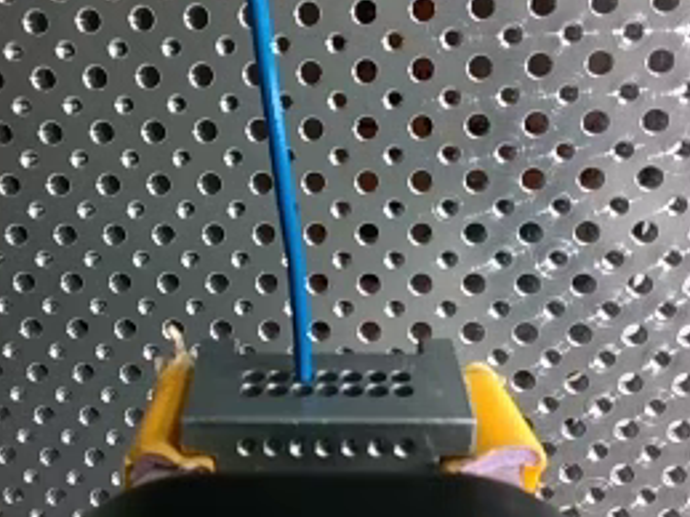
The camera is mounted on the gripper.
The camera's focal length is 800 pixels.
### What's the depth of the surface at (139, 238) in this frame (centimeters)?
It's roughly 31.4 centimeters from the lens.

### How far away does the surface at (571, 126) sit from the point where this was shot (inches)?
That's 11.4 inches.

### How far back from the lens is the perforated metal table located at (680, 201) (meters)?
Roughly 0.297 meters.

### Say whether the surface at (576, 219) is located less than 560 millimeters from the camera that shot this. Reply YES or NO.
YES

